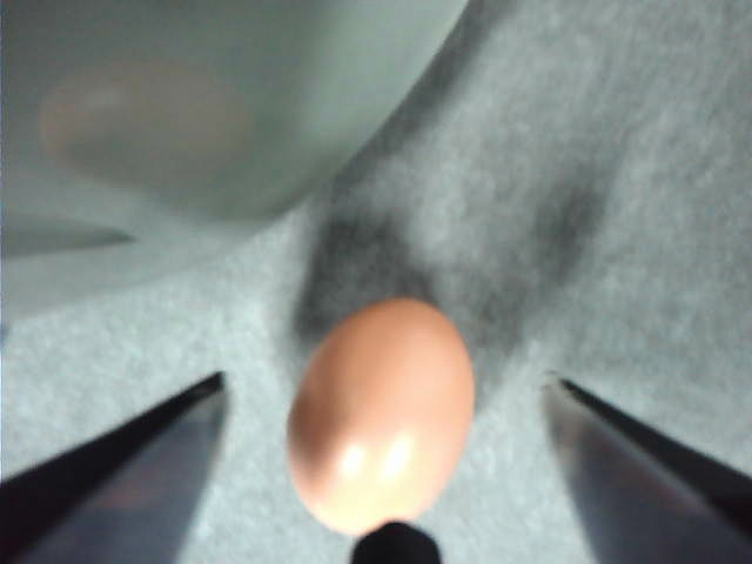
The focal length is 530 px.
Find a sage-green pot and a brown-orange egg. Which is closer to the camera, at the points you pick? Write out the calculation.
Sage-green pot: at (213, 106), depth ≈ 5.2 cm
Brown-orange egg: at (382, 414), depth ≈ 11.6 cm
Depths: 5.2 < 11.6
Answer: sage-green pot
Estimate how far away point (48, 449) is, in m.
0.173
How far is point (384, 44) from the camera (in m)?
0.073
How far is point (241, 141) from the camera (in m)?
0.062
